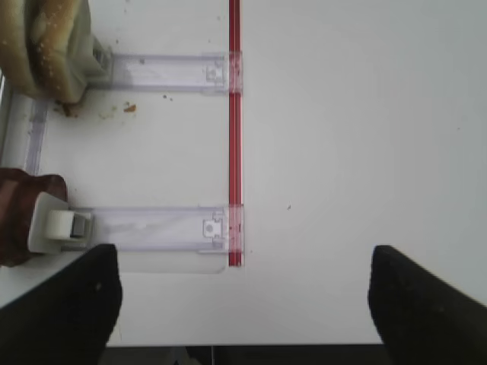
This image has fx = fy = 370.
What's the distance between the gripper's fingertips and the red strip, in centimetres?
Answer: Roughly 22.9 cm.
